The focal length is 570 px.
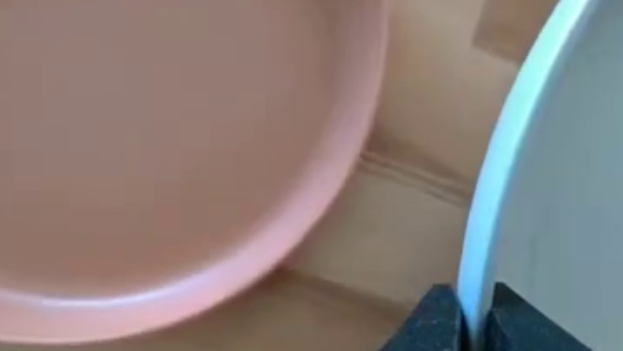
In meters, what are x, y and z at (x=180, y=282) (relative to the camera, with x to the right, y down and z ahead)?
(-0.041, 0.034, 0.187)

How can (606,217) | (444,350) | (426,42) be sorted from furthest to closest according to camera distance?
(426,42), (606,217), (444,350)

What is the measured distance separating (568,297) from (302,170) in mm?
93

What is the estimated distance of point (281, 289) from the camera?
0.189 meters

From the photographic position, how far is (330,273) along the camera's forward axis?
187 mm

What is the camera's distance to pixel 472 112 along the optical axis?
18.3 centimetres

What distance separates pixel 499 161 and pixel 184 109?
0.121 metres

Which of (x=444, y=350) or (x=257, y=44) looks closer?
(x=444, y=350)

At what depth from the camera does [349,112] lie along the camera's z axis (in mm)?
177

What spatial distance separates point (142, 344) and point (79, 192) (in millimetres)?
52

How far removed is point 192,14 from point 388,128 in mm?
70

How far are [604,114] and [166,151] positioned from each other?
0.130 metres

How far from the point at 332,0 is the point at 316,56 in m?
0.018

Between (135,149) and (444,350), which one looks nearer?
(444,350)

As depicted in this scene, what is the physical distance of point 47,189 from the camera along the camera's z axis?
0.191m

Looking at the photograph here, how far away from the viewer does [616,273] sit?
0.418ft

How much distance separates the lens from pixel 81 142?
190 millimetres

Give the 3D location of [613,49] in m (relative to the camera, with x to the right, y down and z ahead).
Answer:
(0.064, -0.027, 0.113)

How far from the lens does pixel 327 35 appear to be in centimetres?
18.2

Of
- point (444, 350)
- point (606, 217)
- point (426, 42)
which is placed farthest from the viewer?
point (426, 42)

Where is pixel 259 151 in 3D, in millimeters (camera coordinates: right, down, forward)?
(-16, -8, 187)

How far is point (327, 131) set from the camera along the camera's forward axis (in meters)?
0.182
